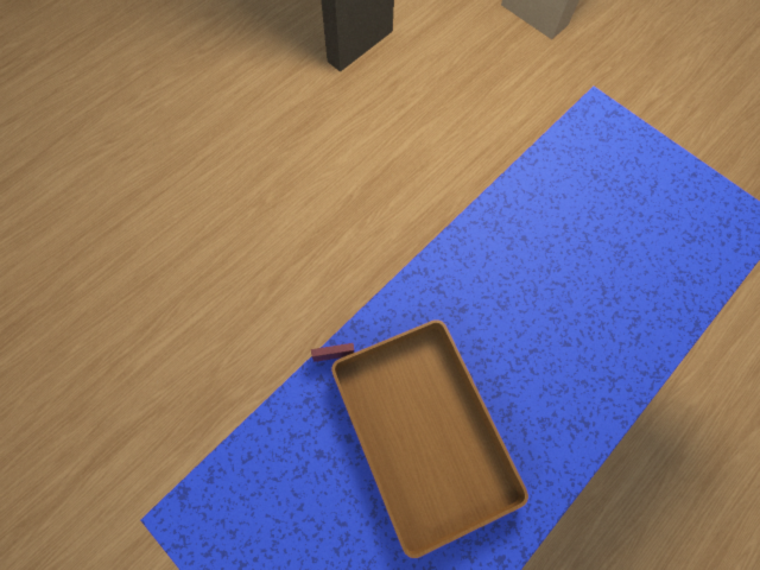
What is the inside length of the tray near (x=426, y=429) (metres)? 0.35 m
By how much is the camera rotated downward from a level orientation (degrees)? 69 deg
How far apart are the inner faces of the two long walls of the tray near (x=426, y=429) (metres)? 0.22 m
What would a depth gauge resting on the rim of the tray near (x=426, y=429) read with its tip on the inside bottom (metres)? 0.04 m
